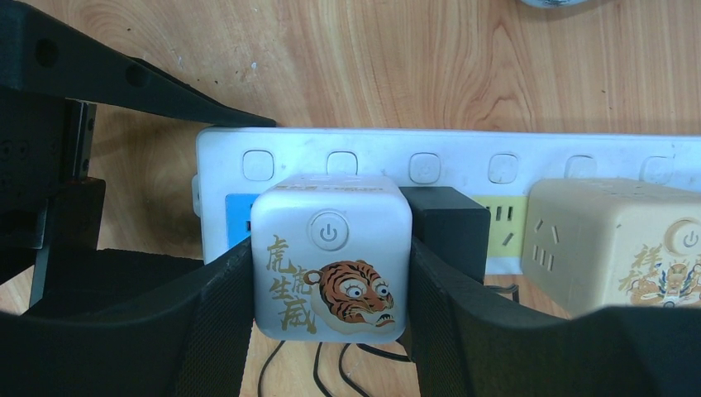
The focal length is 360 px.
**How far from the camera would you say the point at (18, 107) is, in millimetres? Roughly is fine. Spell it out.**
one hundred ten millimetres

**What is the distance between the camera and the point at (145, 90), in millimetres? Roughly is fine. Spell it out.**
one hundred thirty-two millimetres

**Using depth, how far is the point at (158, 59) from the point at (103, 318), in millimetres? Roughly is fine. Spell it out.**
one hundred seventy-one millimetres

